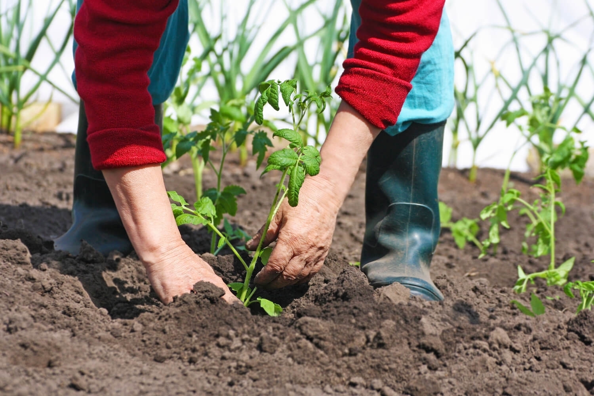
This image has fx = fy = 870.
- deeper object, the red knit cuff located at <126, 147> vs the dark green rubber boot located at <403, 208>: The dark green rubber boot
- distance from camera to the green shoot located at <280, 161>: 122 cm
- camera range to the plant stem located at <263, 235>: 133 cm
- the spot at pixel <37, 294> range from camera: 131 cm
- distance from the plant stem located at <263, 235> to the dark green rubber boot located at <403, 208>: 35 cm
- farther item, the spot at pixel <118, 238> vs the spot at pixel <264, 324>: The spot at pixel <118, 238>
